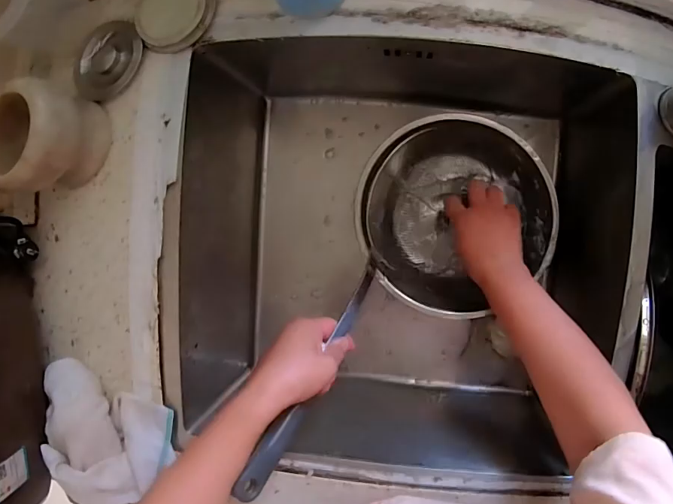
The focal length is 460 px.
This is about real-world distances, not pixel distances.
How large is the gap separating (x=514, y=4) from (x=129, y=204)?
0.397 meters

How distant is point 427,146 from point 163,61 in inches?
12.51

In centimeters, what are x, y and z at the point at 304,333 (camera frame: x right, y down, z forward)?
(-2.8, 7.2, 40.4)

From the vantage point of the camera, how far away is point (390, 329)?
61.1 centimetres

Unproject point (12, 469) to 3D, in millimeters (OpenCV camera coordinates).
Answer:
(-322, 199, 333)

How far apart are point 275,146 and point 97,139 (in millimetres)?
262

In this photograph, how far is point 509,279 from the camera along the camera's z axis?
421mm

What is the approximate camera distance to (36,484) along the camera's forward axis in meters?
0.383

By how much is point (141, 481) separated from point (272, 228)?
355 mm

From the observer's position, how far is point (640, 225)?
343mm

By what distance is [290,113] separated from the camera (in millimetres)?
603

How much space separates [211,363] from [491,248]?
330 millimetres

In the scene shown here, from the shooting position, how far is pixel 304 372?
1.243 ft

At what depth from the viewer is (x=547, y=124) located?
1.812 feet

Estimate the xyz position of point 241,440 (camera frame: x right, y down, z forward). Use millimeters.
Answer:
(-77, 148, 340)

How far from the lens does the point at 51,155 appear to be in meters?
0.325

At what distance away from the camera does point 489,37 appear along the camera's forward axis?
0.355 metres
